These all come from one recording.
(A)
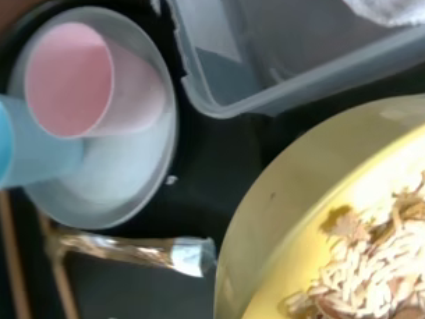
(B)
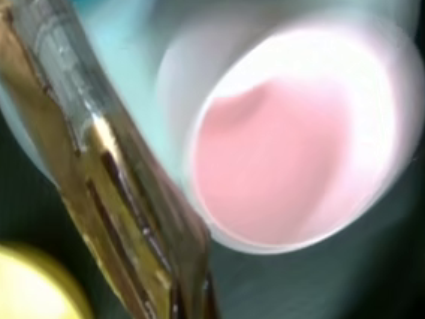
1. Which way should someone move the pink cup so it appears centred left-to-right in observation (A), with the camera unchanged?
right
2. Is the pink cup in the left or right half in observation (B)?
right
